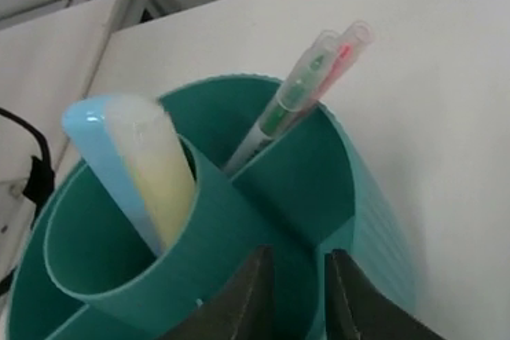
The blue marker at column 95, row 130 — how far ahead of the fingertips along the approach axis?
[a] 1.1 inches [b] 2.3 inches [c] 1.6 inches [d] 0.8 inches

c

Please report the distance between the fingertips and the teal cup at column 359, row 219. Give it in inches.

1.0 inches.

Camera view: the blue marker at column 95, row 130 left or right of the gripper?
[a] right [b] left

b

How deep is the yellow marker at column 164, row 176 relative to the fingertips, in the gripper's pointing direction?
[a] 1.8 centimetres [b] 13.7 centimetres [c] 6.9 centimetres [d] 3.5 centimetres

d

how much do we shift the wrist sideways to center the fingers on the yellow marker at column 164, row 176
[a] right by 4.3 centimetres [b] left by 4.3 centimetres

b

